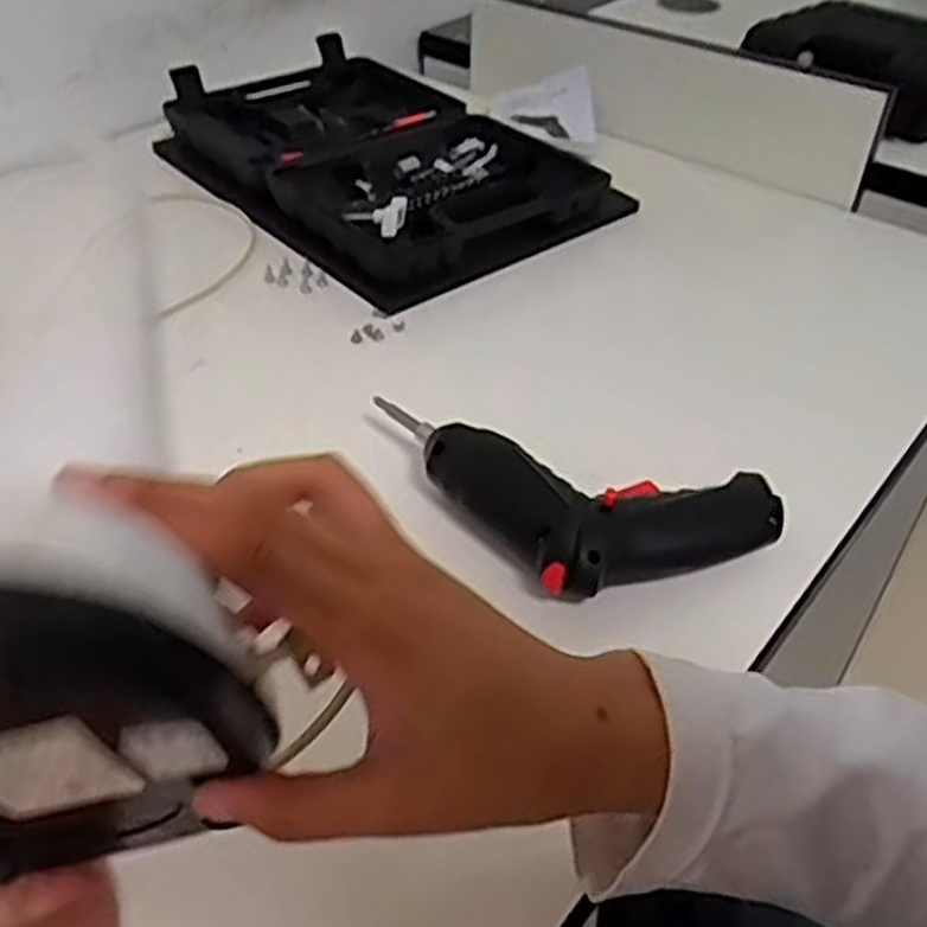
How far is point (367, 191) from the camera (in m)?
0.734
